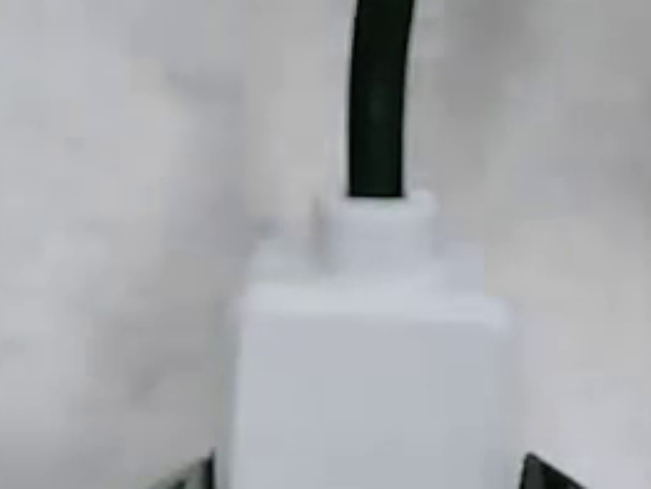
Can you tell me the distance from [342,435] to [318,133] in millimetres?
36

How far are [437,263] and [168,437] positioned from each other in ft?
0.158

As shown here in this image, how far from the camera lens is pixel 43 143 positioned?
0.410 ft

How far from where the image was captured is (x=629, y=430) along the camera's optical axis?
0.134 m

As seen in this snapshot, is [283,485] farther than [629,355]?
No

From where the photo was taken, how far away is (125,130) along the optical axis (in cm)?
12.4

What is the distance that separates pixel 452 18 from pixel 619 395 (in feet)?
0.158

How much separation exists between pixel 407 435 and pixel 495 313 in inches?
0.54

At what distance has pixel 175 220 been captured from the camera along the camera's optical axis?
0.419ft

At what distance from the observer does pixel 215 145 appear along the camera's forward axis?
0.124 m

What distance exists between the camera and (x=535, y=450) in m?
0.136

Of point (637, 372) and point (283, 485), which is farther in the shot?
point (637, 372)

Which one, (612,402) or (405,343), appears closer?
(405,343)

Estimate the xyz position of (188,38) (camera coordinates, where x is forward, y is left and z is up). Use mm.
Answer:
(120, 14, 22)

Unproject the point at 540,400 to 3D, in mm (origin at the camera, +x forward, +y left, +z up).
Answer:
(133, -25, -18)

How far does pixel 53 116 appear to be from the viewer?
0.124 m

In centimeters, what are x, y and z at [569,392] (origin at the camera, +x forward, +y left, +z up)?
(13.3, -2.9, -1.7)

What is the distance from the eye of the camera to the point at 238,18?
0.391 ft

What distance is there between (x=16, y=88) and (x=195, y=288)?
0.030 metres

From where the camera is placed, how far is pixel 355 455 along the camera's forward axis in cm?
10.3
